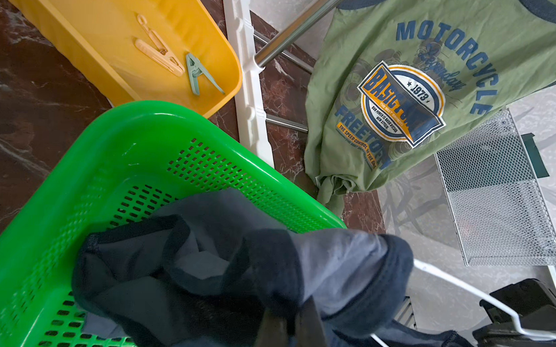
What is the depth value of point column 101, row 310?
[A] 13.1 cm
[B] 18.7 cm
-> [B] 18.7 cm
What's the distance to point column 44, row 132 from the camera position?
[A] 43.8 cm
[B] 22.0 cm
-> [B] 22.0 cm
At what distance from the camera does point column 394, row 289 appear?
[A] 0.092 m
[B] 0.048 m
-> [A] 0.092 m
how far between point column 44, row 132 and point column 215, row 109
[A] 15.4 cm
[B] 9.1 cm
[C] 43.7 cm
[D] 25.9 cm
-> [A] 15.4 cm
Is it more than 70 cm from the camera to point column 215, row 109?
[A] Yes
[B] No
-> [B] No
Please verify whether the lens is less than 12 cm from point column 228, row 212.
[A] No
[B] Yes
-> [A] No
